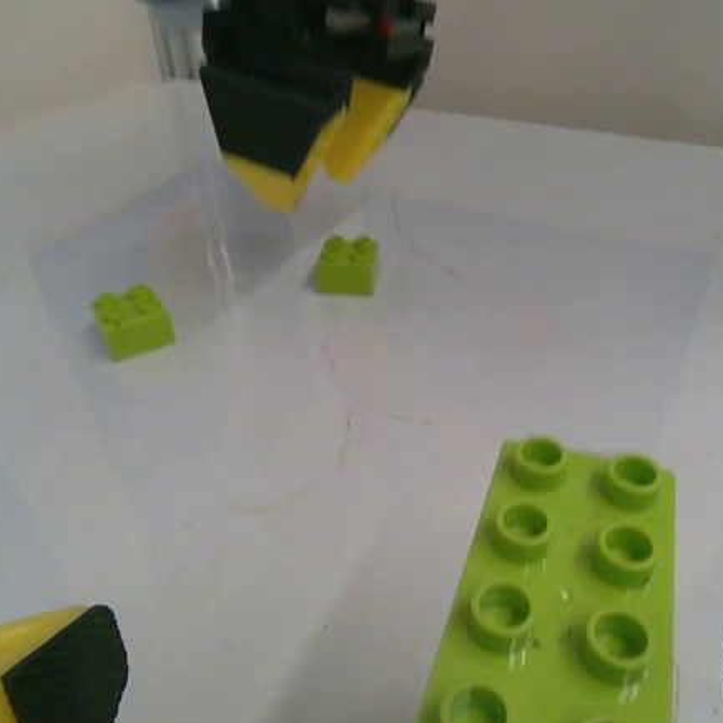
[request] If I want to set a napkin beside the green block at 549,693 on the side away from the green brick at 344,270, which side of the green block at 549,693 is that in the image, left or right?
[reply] right
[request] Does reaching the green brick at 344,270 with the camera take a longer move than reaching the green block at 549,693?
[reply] yes
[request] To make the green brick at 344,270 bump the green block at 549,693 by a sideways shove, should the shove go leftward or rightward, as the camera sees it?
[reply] rightward
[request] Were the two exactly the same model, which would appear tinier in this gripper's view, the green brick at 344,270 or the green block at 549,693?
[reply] the green brick
